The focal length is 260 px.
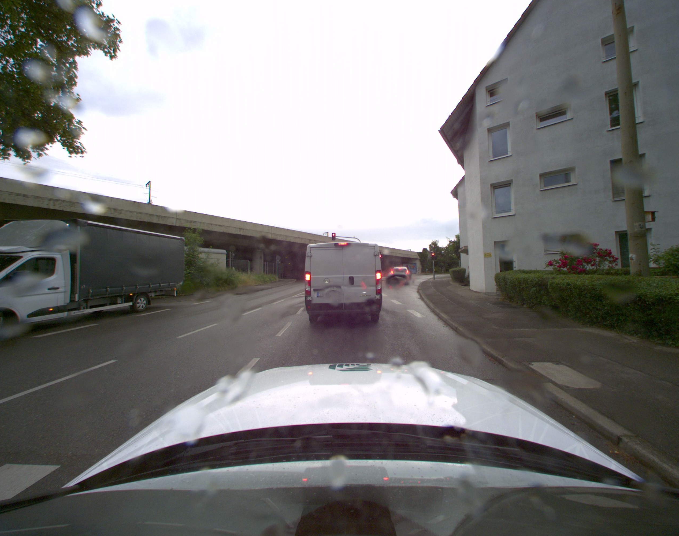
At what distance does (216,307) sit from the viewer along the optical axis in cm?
1118

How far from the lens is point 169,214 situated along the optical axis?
86.9 feet

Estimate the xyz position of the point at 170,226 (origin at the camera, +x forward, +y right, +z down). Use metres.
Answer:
(27.71, -17.73, -4.34)

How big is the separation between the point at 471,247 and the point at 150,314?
15.5m

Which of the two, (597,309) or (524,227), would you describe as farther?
(524,227)

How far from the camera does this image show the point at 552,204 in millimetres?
10632

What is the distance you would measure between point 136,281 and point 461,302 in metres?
12.6

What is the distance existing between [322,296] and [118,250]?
8.06m

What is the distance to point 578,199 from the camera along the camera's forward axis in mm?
10156

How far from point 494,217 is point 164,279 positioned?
50.1ft

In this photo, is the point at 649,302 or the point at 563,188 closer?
the point at 649,302

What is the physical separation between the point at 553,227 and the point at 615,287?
723cm

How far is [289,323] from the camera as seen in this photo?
7.35 meters

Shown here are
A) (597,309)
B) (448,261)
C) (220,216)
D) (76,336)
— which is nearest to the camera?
(597,309)

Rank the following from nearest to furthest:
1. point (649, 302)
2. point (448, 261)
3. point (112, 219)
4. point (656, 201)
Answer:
point (649, 302) < point (656, 201) < point (112, 219) < point (448, 261)

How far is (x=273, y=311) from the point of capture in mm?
9575

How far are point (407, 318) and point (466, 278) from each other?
15045 millimetres

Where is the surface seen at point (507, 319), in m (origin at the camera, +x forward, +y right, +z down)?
(6.55, 4.32, 1.29)

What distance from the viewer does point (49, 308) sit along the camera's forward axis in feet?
24.7

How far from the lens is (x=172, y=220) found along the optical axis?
87.5 feet

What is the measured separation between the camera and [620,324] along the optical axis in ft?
16.3

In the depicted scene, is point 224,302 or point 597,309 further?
point 224,302

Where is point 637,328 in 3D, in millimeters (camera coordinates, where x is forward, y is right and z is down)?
(4636, 5483, 1105)
